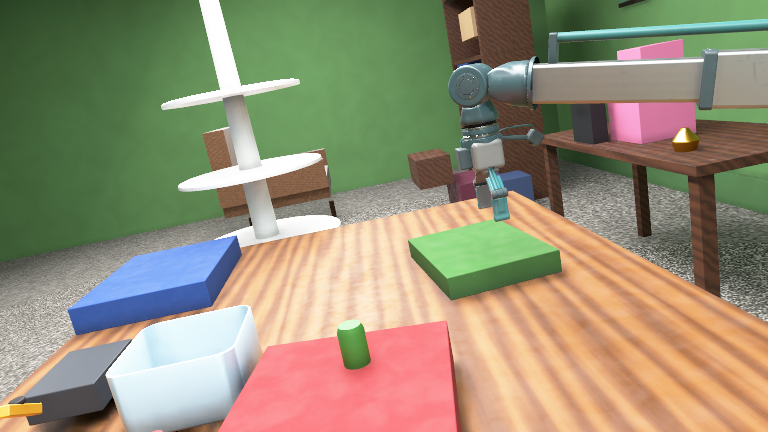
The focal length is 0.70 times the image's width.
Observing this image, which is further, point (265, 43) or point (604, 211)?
point (265, 43)

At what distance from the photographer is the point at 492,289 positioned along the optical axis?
44.33 inches

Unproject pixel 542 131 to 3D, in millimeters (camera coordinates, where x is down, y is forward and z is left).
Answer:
(-741, 4764, -1390)

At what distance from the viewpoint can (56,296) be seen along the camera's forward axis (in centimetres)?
481.7

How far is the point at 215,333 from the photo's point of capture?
100.6 centimetres

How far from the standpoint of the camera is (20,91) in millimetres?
6618

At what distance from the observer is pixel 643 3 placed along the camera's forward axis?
14.235 ft

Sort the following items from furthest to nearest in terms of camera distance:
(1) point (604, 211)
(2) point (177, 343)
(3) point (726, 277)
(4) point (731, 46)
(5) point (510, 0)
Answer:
(5) point (510, 0) > (1) point (604, 211) > (4) point (731, 46) > (3) point (726, 277) > (2) point (177, 343)

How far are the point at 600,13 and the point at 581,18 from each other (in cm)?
39.3

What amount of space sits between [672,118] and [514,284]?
69.09 inches

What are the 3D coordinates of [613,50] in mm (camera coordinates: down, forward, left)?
(-1503, 4933, -2084)

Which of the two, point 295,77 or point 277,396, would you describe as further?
point 295,77

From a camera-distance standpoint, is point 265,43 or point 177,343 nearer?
point 177,343

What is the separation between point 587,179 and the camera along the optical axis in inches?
207.47

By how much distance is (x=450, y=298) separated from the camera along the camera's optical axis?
3.650 ft

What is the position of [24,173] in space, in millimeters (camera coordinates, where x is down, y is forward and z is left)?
(-534, 6824, 4514)

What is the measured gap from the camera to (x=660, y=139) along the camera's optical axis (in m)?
2.452

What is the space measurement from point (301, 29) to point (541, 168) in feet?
11.926

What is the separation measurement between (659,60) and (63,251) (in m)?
7.614

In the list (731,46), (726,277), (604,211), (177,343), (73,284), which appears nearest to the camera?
(177,343)

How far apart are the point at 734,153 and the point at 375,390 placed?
1837 mm

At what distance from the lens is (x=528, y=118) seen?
15.512ft

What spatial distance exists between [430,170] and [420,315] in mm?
3328
